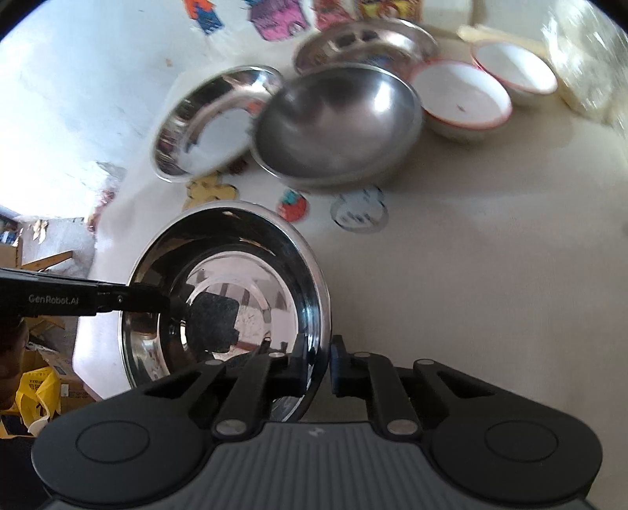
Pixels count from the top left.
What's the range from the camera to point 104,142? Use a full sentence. The z-distance from the camera to point 104,142 is 65.3 centimetres.
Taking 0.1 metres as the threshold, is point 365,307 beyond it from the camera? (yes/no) yes
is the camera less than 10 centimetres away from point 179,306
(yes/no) no
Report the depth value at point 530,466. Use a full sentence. In this image, the depth of point 530,466 is roughly 3.4 centimetres.
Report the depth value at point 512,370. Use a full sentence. The camera is separated from point 512,370 by 13.4 centimetres.
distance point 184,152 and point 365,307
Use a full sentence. The distance separating point 184,152 and point 365,307 is roughly 22.3 centimetres.
